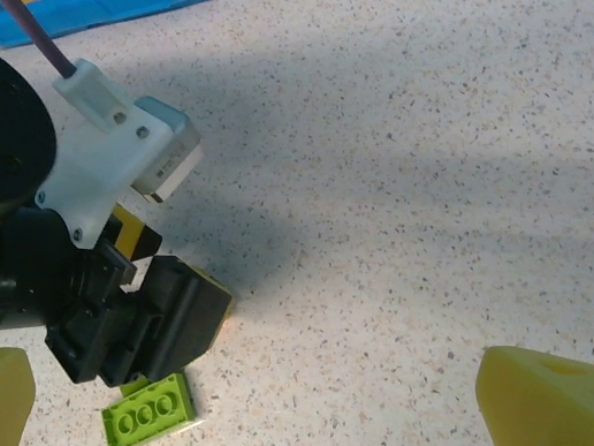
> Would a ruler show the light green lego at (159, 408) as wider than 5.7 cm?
no
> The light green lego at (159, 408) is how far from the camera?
It's roughly 0.297 m from the lens.
